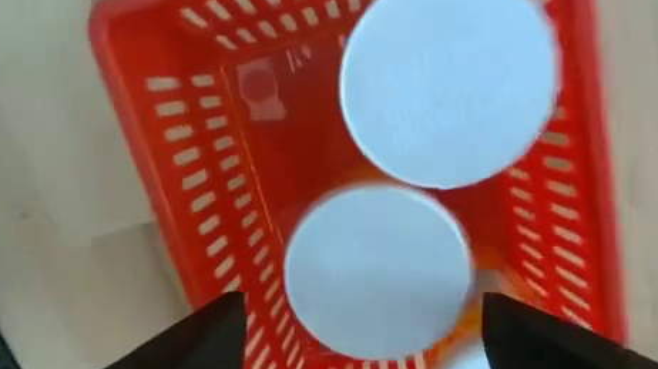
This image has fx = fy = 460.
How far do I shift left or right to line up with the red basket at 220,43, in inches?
Left by 1.7 inches.

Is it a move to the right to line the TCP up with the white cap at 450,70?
Yes.

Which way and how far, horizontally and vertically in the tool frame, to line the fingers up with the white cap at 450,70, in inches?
Right by 0.6 inches and up by 2.1 inches.

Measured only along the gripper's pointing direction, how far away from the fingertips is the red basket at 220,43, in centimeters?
About 6.2 centimeters.

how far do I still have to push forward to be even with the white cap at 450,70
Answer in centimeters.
About 0.7 centimeters.

